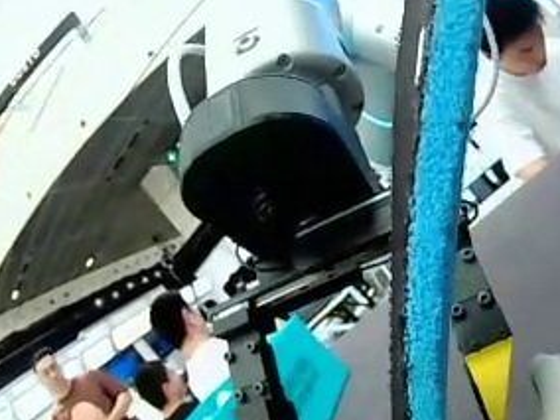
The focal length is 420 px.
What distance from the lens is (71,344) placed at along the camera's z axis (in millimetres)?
6376

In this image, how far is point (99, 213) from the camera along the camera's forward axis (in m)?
7.036

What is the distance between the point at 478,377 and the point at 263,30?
22.0 centimetres

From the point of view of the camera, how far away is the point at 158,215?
24.628ft

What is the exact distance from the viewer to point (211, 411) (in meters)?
0.756

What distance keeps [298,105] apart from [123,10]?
5.661m

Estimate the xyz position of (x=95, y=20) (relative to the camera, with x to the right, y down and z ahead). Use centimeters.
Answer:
(-248.2, -240.4, 455.9)

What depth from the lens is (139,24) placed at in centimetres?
498.9

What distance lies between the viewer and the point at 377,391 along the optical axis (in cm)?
51.0

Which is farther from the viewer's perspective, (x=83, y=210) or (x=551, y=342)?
(x=83, y=210)

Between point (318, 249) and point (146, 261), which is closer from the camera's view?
point (318, 249)

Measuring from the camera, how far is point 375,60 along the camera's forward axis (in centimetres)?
29.6

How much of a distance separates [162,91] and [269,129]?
6572mm

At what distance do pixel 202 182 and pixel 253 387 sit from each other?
9.4 cm

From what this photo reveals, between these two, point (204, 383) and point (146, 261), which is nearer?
point (204, 383)

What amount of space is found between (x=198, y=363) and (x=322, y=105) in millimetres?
1479

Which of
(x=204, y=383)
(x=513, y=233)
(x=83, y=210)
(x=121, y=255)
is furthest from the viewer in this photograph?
(x=121, y=255)

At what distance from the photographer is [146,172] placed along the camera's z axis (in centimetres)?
737.3

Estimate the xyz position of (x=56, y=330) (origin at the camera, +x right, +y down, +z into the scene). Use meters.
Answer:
(-4.084, 1.840, 6.402)

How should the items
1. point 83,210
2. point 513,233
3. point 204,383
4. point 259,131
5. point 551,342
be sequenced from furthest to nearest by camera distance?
point 83,210 > point 204,383 > point 513,233 > point 551,342 > point 259,131

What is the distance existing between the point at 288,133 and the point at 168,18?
19.365 feet

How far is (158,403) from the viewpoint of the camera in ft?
5.816

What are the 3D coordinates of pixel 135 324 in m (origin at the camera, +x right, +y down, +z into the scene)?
(-2.702, 1.901, 7.036)
